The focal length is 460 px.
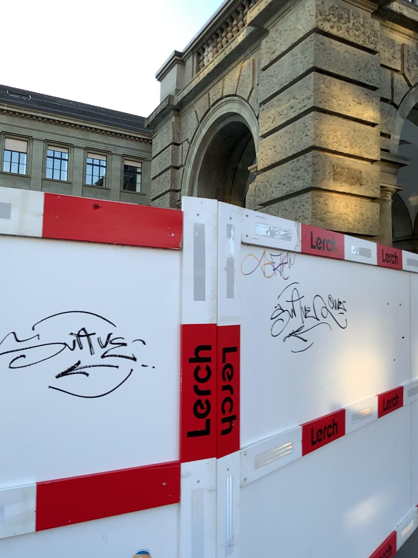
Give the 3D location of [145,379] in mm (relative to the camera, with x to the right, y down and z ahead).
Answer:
(-227, 387, 1687)

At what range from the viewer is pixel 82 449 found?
1.55 meters

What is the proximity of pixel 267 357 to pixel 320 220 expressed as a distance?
3.18ft

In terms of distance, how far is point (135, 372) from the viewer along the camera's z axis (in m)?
1.67

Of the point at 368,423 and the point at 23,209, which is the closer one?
the point at 23,209

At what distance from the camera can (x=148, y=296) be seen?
1692 millimetres

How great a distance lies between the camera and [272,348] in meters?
2.11

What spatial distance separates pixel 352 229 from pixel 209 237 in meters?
1.30

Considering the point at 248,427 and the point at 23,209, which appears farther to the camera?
the point at 248,427

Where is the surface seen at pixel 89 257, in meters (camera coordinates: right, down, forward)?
(-0.41, -0.05, 1.60)

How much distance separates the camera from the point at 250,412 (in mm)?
1996

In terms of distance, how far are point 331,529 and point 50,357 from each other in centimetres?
188

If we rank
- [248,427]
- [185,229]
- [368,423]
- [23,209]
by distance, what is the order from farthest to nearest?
[368,423] > [248,427] > [185,229] > [23,209]

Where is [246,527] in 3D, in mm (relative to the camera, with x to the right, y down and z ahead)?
(157, 1057, 1923)

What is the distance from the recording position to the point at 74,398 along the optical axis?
5.08 ft

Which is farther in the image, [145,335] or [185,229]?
[185,229]

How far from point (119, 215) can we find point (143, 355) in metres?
0.51

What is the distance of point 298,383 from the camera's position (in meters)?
2.28

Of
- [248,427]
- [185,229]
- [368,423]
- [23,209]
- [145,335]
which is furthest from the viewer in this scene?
[368,423]

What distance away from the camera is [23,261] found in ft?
4.92

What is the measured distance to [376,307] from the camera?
3039 millimetres

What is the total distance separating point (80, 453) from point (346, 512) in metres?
1.80

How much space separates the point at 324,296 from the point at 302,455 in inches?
32.2
